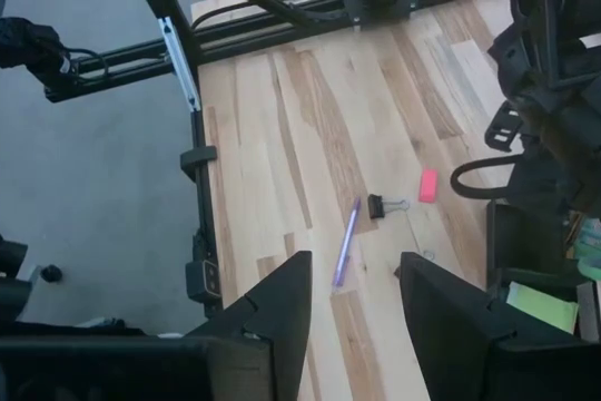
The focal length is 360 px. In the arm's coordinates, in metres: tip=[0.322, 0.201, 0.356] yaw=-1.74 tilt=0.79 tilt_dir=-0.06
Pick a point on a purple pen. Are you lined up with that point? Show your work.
Purple pen: pixel (340, 272)
Spot straight below the gripper: (362, 341)
Offset right in the image ≈ -0.027 m
Offset up in the image ≈ 0.087 m
Image right, in the arm's axes = (cos(yaw), sin(yaw)) = (cos(-1.74), sin(-1.74)) = (-0.168, -0.986)
Image up, in the arm's axes = (-sin(yaw), cos(yaw)) = (0.986, -0.168)
Move = offset right × image right + offset up × image up = -0.027 × (-0.168, -0.986) + 0.087 × (0.986, -0.168) = (0.090, 0.012) m
Goal = tip + move = (0.322, 0.201) + (0.090, 0.012) = (0.412, 0.213) m
Length of the move = √(0.090² + 0.012²) = 0.091 m
Lined up (within 0.02 m)? 0.091 ≥ 0.02, so no
